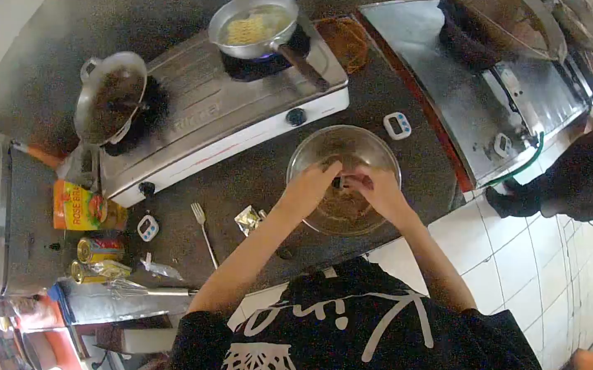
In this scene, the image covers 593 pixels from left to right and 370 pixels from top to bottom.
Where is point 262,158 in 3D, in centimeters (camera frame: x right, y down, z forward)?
(-8.5, -6.6, 63.7)

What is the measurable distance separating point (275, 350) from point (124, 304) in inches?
27.38

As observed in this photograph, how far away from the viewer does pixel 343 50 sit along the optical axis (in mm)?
636

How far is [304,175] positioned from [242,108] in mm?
240

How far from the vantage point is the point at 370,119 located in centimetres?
60.1

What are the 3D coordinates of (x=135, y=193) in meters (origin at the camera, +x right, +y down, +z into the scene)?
(-0.434, 0.024, 0.586)

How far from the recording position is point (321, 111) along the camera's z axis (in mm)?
566

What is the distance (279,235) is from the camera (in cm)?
41.3

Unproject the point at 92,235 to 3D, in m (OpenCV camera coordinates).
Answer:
(-0.572, 0.145, 0.532)

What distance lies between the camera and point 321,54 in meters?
0.531

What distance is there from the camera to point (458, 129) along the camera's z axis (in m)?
0.577

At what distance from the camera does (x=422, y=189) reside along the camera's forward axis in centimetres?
56.8

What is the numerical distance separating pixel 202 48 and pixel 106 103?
1.002 ft

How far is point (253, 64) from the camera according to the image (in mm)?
561

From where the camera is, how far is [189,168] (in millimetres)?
579

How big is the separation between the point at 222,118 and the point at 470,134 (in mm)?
653

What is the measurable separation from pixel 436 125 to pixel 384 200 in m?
0.327

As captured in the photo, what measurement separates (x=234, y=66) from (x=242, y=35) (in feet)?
0.285
